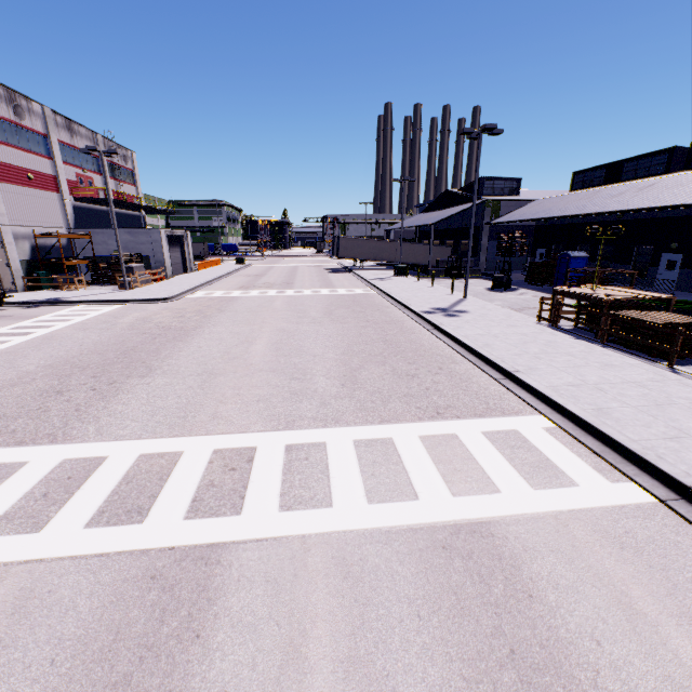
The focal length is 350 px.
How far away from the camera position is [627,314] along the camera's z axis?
1245cm

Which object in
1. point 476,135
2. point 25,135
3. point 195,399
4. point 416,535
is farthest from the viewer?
point 25,135

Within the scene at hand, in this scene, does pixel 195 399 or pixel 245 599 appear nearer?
pixel 245 599

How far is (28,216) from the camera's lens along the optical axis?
27.9 m

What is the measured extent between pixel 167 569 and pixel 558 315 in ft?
53.4

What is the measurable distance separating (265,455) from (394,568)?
3256 millimetres

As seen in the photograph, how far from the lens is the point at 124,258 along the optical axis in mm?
32438

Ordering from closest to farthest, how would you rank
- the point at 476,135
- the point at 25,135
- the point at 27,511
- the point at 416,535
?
1. the point at 416,535
2. the point at 27,511
3. the point at 476,135
4. the point at 25,135

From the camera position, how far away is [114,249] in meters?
33.7

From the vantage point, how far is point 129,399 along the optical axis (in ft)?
30.0

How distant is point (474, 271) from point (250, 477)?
124 ft

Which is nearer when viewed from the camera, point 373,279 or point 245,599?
point 245,599

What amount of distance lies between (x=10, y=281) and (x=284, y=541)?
2658cm

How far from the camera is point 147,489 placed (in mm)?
5832

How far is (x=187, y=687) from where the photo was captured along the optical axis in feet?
10.6

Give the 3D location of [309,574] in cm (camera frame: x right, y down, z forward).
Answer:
(-45, 286, 433)

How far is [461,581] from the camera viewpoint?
167 inches

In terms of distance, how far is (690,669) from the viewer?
3357 millimetres

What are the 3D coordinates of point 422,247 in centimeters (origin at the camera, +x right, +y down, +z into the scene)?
(1020, -1323, 4628)

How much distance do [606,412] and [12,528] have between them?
11.1m

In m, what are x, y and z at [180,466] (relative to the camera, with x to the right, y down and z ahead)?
(-3.08, 2.23, 6.41)

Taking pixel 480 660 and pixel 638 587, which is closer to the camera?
pixel 480 660

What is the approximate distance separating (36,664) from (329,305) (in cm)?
1976
